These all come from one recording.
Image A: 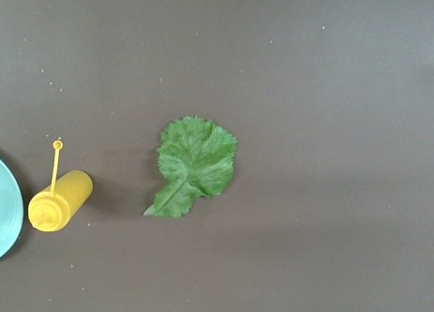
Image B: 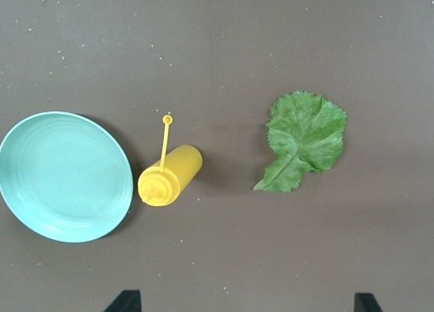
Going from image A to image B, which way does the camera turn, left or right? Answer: left
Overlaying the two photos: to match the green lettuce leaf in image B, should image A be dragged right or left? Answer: right
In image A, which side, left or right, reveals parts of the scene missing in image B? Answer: right
